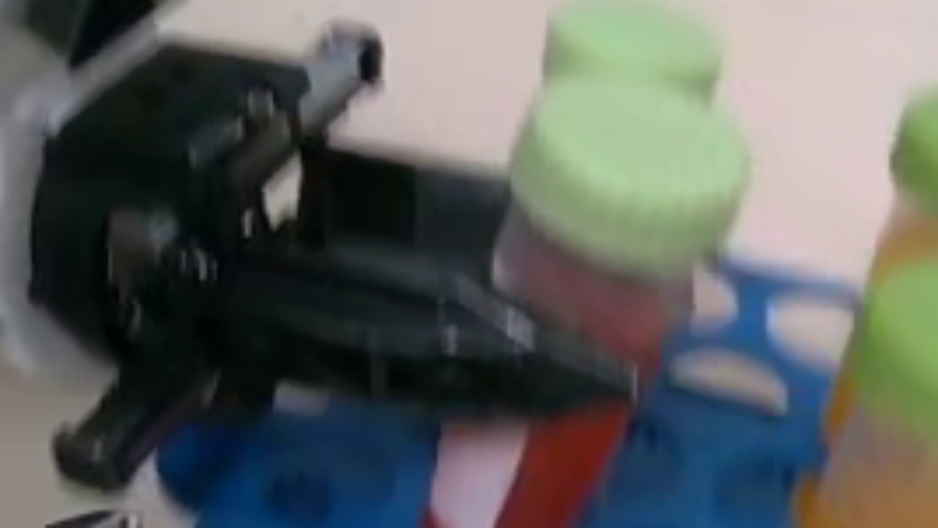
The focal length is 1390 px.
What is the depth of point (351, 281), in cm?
22.7
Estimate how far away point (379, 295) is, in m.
0.224
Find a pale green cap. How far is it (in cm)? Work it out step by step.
Location: (628, 173)
Opposite edges: (518, 137), (738, 210)
Size in pixels = √((738 - 518)² + (210 - 137)²) = 232 px
Real size ≈ 3.5 cm
Depth = focal length · real size / size in pixels = 1390 · 3.5 / 232 = 21.0 cm
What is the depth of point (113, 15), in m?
0.211
